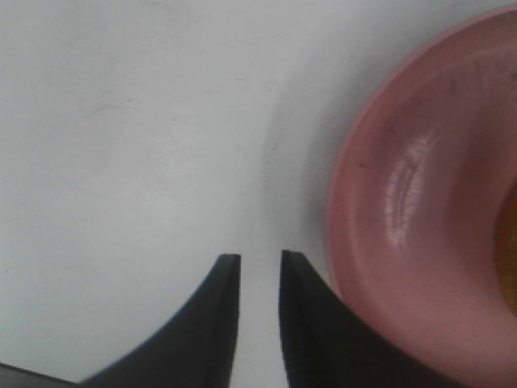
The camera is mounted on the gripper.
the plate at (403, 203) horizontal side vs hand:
right
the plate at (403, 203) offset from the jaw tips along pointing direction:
102 mm
